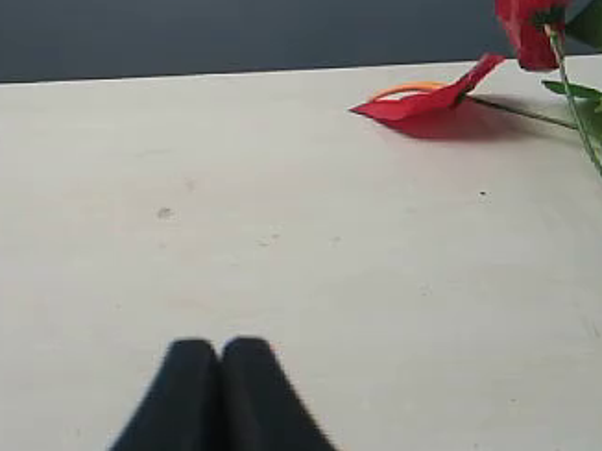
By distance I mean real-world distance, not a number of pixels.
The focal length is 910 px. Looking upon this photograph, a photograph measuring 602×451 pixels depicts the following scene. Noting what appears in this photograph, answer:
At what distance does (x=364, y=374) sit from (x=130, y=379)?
0.350ft

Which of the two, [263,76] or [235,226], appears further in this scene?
[263,76]

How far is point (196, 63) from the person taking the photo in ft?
3.65

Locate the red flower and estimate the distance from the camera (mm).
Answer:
(521, 13), 613 mm

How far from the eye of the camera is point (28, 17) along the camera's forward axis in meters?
1.05

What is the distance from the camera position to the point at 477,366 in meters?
0.43

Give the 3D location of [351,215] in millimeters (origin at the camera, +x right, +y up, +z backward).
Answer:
(30, 6, -540)

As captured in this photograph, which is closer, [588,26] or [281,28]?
[588,26]

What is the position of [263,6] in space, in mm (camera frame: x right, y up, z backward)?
(-45, 263, -1079)

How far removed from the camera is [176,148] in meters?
0.61

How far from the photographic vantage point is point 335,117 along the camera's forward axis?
65.1 cm

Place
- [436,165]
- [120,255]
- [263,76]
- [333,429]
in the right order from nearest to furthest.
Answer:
[333,429], [120,255], [436,165], [263,76]

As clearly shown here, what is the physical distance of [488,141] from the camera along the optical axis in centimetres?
62.1

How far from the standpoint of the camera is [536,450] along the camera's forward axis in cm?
38.9

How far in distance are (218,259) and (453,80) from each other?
29.1cm

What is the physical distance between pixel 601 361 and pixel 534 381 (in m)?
0.04

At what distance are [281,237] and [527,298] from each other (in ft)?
0.44

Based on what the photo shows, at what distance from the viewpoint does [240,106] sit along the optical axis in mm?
665
